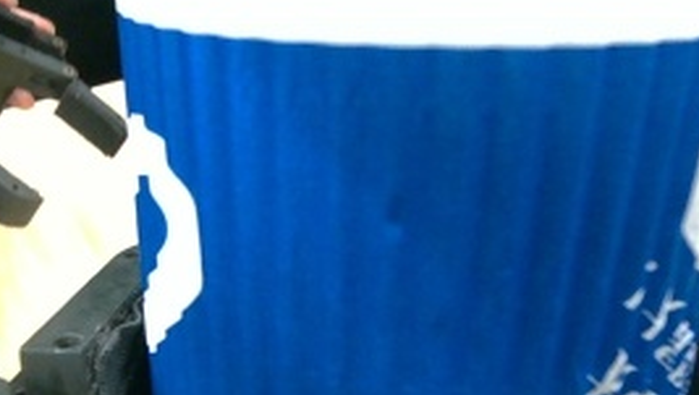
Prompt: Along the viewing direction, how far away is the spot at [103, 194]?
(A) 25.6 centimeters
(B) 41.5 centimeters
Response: B

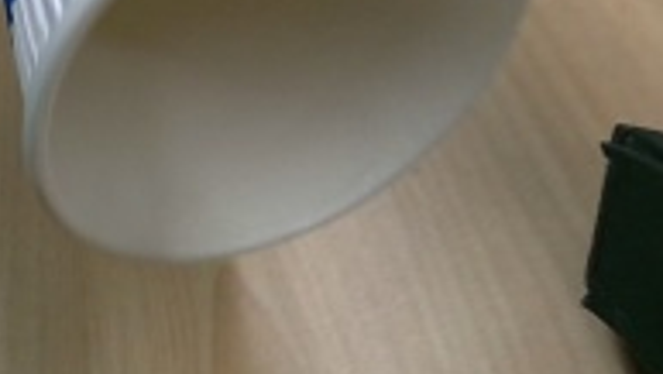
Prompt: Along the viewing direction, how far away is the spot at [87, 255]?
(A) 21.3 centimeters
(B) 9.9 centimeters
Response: A

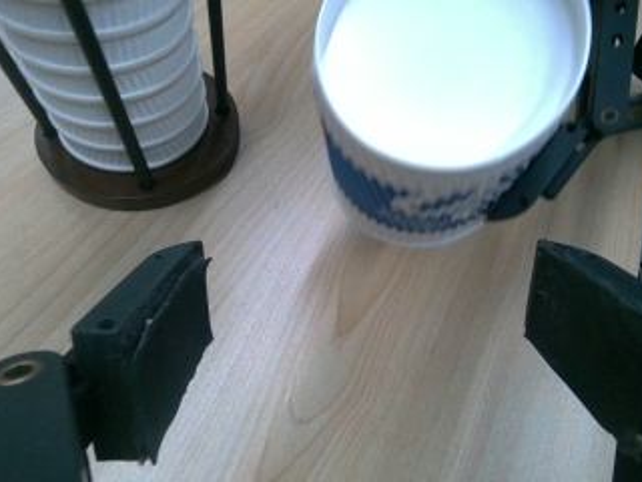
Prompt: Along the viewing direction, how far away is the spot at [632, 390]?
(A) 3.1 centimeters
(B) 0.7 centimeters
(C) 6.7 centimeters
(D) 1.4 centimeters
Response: C

